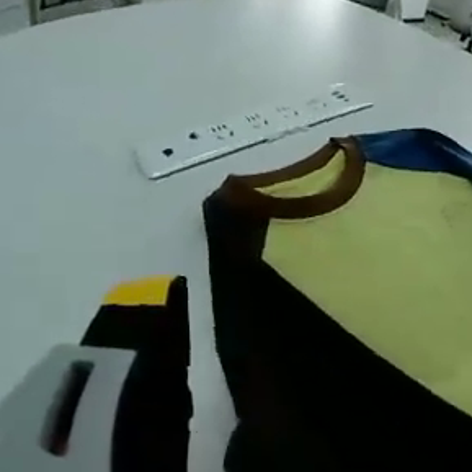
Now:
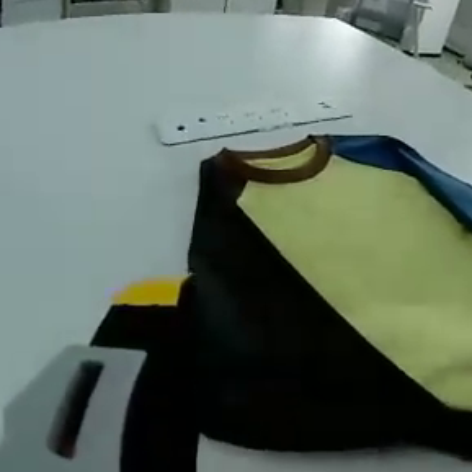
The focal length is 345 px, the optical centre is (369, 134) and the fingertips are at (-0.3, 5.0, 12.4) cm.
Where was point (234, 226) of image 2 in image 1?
[264, 288]
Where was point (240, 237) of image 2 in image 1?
[274, 301]
